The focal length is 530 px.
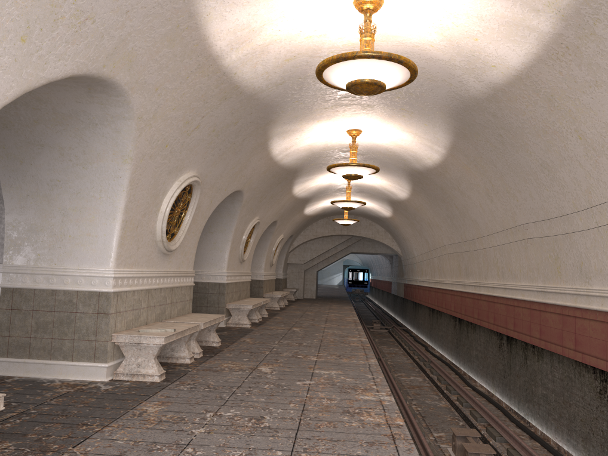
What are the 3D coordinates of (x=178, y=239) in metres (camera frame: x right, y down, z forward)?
(-1.86, 0.16, 7.89)

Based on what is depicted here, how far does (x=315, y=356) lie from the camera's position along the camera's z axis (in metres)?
8.17

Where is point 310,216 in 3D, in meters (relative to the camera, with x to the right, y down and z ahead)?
(0.26, -0.45, 21.73)

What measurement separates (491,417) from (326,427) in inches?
193

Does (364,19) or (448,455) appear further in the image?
(448,455)

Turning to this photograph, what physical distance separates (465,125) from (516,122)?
1.25 metres

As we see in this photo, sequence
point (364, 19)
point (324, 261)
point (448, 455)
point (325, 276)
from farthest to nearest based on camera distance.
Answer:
point (325, 276) → point (324, 261) → point (448, 455) → point (364, 19)

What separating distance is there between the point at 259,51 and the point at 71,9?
2.60m

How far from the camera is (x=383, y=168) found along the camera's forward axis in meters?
13.1

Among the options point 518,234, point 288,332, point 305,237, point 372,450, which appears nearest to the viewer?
point 372,450

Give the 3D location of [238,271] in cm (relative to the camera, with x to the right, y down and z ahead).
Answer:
(-165, 108, 1326)

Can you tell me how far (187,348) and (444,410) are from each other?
514cm

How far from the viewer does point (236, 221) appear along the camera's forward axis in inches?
460

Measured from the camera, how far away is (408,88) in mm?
7507

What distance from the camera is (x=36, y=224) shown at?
19.7 ft

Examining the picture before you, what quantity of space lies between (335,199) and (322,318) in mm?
5483

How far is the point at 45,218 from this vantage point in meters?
5.99

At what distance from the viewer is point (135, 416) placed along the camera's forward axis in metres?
4.50

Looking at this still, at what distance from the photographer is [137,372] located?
590cm

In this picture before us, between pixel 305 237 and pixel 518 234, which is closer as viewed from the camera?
pixel 518 234

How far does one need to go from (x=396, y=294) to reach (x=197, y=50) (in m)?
23.8

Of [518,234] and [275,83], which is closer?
[275,83]

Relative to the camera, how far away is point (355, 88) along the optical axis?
17.0 feet
